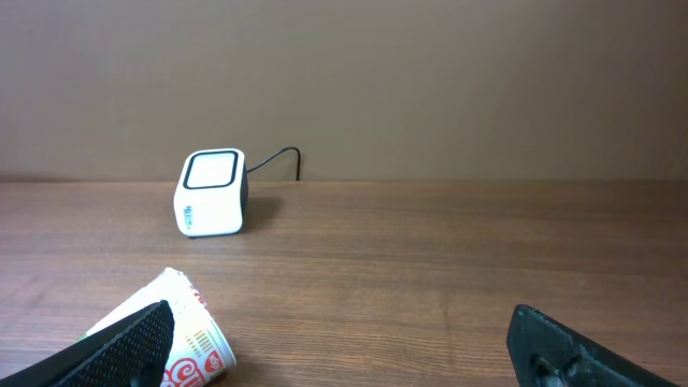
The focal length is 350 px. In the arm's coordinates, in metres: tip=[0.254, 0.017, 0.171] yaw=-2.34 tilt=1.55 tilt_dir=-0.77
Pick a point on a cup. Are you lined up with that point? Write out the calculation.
Cup: at (201, 356)
Going straight down, the gripper lands: below the picture
Gap right in the picture ≈ -0.102 m
Gap up in the picture ≈ 0.096 m
Picture right, in the arm's axes = (cos(yaw), sin(yaw)) = (cos(-2.34), sin(-2.34)) = (-0.696, -0.718)
Picture up, in the arm's axes = (-sin(yaw), cos(yaw)) = (0.718, -0.696)
Move = gap right × picture right + gap up × picture up = -0.102 × (-0.696, -0.718) + 0.096 × (0.718, -0.696) = (0.140, 0.006) m
Target = tip + move = (0.254, 0.017) + (0.140, 0.006) = (0.394, 0.023) m
Distance to move = √(0.140² + 0.006²) = 0.140 m
Lined up (within 0.02 m)? 0.140 ≥ 0.02, so no
